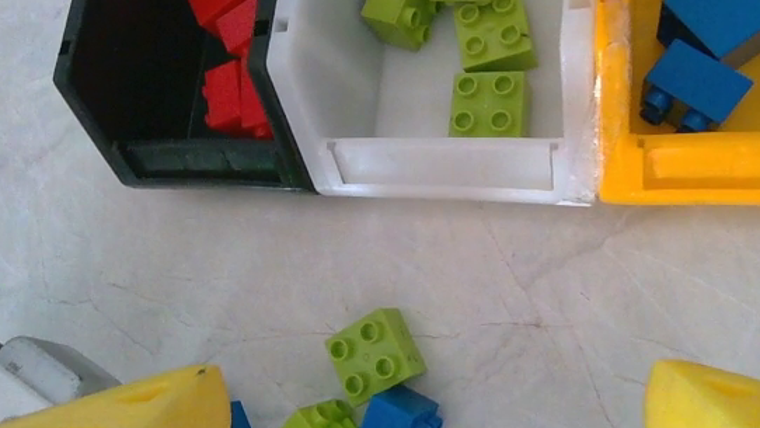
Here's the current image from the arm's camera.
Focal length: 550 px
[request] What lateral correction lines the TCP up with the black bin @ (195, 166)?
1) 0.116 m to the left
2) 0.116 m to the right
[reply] 1)
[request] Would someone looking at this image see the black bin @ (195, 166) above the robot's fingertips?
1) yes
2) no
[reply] 1)
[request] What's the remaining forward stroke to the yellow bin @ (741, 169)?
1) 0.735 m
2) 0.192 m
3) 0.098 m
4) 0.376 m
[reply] 3)
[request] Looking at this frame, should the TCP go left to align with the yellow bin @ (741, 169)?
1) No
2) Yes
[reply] 1)
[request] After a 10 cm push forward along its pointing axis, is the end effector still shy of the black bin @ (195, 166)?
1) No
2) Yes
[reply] 2)
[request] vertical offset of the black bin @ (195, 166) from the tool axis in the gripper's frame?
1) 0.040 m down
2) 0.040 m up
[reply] 1)
